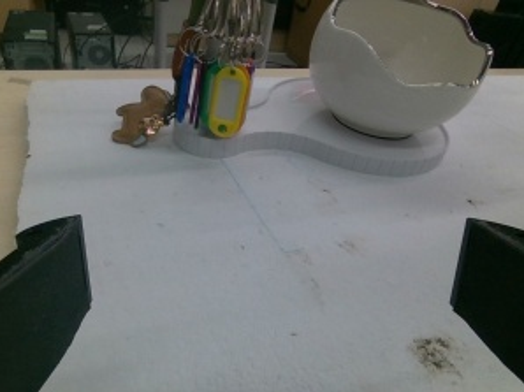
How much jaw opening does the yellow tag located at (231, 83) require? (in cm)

The yellow tag located at (231, 83): about 2.3 cm.

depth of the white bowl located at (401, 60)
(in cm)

Maybe 35.7 cm.

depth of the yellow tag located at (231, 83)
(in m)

The yellow tag located at (231, 83) sits about 0.257 m away.

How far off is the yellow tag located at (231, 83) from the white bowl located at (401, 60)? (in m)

It's about 0.197 m.

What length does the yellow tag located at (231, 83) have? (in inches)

Best guess, 1.9 in.

